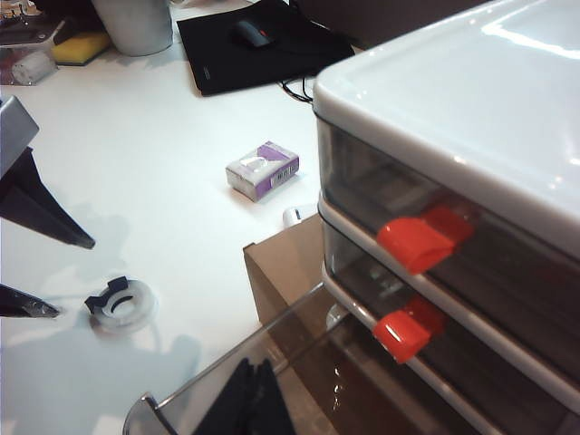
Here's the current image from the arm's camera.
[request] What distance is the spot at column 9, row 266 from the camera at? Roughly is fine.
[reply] Estimated at 0.43 metres.
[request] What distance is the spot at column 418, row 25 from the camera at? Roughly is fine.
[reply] Estimated at 0.64 metres.
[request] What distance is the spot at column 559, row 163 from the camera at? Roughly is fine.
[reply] Estimated at 0.10 metres.
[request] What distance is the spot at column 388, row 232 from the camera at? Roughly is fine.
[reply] Estimated at 0.13 metres.
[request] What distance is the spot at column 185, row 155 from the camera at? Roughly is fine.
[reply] Estimated at 0.56 metres.
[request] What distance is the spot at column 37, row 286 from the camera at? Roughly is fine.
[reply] Estimated at 0.41 metres.
